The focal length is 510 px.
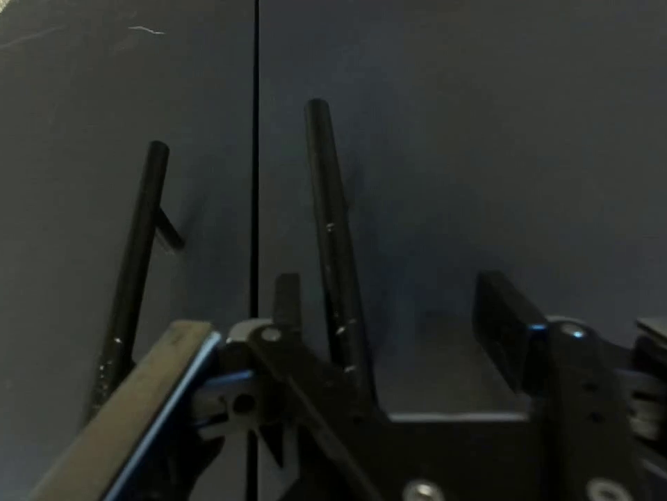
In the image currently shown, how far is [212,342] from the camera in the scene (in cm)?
11.6

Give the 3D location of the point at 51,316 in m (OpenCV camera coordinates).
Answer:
(-0.134, 0.031, 0.234)

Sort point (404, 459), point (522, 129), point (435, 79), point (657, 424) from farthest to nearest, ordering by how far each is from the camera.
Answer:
point (435, 79) → point (522, 129) → point (657, 424) → point (404, 459)

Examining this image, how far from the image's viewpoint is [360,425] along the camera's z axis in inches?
3.34

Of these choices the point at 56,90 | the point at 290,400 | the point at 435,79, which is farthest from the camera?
the point at 56,90

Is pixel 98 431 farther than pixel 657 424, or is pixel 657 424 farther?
pixel 657 424

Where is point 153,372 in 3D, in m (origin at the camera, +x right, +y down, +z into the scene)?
(-0.037, 0.025, 0.104)

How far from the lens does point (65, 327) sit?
0.228 meters

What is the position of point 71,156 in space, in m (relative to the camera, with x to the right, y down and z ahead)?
(-0.171, -0.061, 0.325)

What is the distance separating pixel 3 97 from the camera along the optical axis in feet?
1.366

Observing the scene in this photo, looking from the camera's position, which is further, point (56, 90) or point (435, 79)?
point (56, 90)

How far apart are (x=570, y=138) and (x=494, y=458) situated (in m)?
0.182

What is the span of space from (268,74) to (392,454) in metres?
0.294

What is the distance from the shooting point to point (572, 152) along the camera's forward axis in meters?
0.225

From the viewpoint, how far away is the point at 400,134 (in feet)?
0.843

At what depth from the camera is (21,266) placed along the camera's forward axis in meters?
0.262

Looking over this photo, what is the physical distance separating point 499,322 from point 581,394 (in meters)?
0.057

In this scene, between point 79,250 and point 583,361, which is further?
point 79,250

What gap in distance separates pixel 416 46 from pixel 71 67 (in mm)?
298

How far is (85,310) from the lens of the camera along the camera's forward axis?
0.761 feet

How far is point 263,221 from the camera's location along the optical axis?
0.790 feet

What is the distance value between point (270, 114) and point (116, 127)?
0.378ft

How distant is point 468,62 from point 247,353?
0.222 metres
